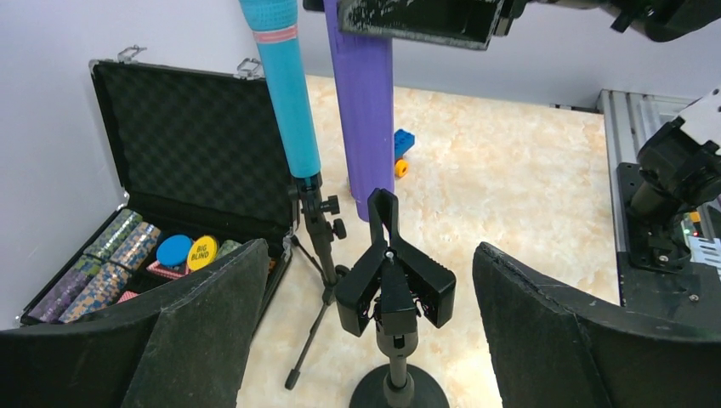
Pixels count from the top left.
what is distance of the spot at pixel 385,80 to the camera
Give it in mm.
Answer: It's roughly 201 millimetres from the lens.
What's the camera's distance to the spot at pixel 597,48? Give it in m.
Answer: Close to 0.68 metres.
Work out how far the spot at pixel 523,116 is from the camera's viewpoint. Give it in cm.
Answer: It's about 70 centimetres away.
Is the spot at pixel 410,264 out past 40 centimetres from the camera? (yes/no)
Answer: No
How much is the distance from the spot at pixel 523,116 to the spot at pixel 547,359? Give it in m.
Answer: ~0.70 metres
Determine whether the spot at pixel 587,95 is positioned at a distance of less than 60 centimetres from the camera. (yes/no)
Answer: No
